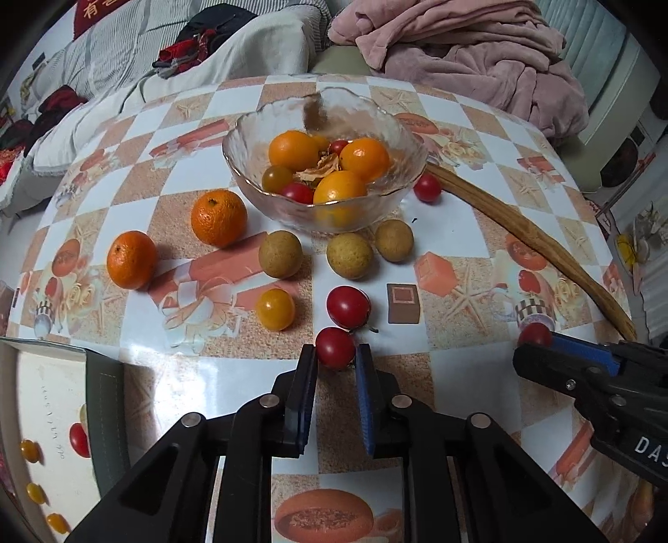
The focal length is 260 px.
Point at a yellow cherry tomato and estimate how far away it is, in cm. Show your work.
Position in the image: (274, 308)
Opposite edges: (266, 291), (284, 328)
Span in pixels = sqrt((284 - 266)^2 + (328 - 291)^2) = 41 px
Real span ≈ 2.1 cm
Depth = focal length * real span / span in pixels = 260 * 2.1 / 41 = 13.3 cm
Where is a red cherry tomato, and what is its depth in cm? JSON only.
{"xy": [537, 334], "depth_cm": 10.4}
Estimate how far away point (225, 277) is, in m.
0.15
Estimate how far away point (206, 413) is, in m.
0.12
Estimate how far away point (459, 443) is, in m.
0.06
